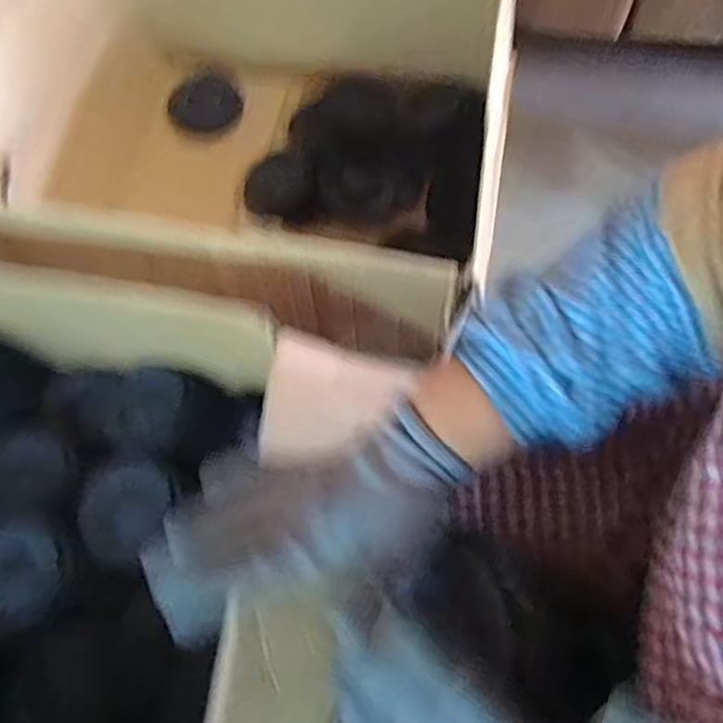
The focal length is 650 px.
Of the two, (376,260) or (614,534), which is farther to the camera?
(376,260)

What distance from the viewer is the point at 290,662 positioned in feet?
1.898

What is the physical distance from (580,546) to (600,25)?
132.6 centimetres

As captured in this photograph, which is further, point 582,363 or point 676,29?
point 676,29

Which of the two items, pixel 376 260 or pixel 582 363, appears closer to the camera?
pixel 582 363

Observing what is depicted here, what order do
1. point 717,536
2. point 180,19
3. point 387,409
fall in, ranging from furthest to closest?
point 180,19
point 387,409
point 717,536

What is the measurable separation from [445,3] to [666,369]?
76.4cm

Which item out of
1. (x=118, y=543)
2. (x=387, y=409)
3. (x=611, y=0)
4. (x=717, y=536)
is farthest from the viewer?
(x=611, y=0)

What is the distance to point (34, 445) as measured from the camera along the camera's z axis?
877mm

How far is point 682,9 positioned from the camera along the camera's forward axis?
1280 millimetres

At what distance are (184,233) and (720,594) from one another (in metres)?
0.584

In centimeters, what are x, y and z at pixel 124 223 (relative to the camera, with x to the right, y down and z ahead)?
(-24.4, -14.5, 68.6)

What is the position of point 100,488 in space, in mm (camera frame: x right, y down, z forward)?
(-303, 147, 789)

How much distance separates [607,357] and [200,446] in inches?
21.68

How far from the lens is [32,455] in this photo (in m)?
0.873

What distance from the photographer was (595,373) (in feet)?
1.093

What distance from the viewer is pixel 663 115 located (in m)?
1.469

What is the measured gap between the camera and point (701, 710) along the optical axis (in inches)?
10.19

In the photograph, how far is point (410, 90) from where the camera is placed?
0.980 metres

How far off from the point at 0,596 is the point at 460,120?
86.3 centimetres

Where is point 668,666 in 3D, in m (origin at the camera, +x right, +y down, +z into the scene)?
(0.137, 0.134, 0.283)

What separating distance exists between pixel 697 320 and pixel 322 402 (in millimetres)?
349

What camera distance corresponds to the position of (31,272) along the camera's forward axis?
25.26 inches
